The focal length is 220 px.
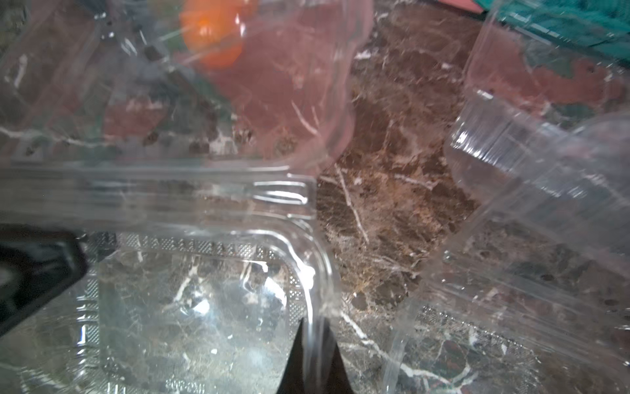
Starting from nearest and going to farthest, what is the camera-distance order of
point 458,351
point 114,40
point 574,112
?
point 458,351, point 574,112, point 114,40

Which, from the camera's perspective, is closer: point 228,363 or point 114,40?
point 228,363

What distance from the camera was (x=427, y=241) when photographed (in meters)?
0.23

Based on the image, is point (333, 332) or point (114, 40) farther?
point (114, 40)

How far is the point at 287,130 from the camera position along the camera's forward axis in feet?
0.83

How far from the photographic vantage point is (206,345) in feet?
0.73

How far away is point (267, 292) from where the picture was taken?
0.750ft

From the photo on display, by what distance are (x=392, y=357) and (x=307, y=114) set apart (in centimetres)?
25.4

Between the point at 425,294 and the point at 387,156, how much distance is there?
14.1cm

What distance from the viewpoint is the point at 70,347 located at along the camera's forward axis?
22.5cm

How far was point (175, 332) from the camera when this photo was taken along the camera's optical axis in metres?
0.23

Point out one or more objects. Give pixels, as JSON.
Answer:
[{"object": "empty clear container", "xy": [204, 306]}]

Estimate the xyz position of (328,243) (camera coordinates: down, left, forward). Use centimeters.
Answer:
(4.1, -1.8, 23.3)

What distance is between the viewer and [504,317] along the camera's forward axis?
0.22 meters

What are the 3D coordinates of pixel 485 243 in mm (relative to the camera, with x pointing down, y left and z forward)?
(40, -182, 231)

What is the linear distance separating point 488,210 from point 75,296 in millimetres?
445

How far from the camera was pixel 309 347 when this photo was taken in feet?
0.27

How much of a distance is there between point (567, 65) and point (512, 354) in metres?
0.31
